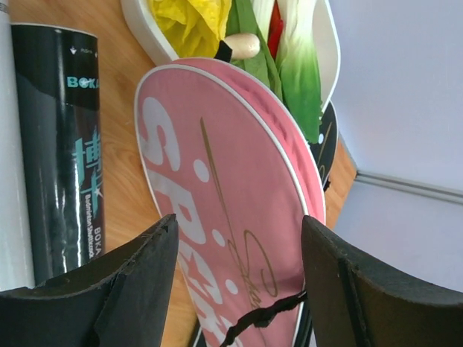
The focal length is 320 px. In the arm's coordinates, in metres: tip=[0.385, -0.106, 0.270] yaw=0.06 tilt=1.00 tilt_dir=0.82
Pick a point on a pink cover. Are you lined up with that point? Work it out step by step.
Pink cover: pixel (233, 178)
Going straight down, the gripper lands at: (66, 158)
Gap right in the image ≈ 0.058 m
Gap up in the image ≈ -0.002 m
Image right, in the arm's axes = (cos(yaw), sin(yaw)) = (cos(0.06), sin(0.06)) = (0.998, 0.060)
Image up, in the arm's axes = (-sin(yaw), cos(yaw)) = (-0.060, 0.998)
Move = gap right × image right + gap up × image up = 0.058 × (0.998, 0.060) + (-0.002) × (-0.060, 0.998) = (0.058, 0.001) m
Target = tip + move = (0.385, -0.106) + (0.058, 0.001) = (0.443, -0.105) m
Distance to move = √(0.058² + 0.001²) = 0.058 m
Lined up (within 0.02 m)? 0.058 ≥ 0.02, so no
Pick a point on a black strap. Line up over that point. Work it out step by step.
Black strap: pixel (286, 304)
Going straight down, the gripper lands at: (66, 158)
Gap right in the image ≈ 0.082 m
Gap up in the image ≈ -0.103 m
Image right, in the arm's axes = (cos(yaw), sin(yaw)) = (cos(0.06), sin(0.06)) = (0.998, 0.060)
Image up, in the arm's axes = (-sin(yaw), cos(yaw)) = (-0.060, 0.998)
Move = gap right × image right + gap up × image up = 0.082 × (0.998, 0.060) + (-0.103) × (-0.060, 0.998) = (0.088, -0.098) m
Target = tip + move = (0.385, -0.106) + (0.088, -0.098) = (0.473, -0.204) m
Distance to move = √(0.088² + (-0.098)²) = 0.132 m
Lined up to begin with (within 0.02 m)? 0.132 ≥ 0.02, so no
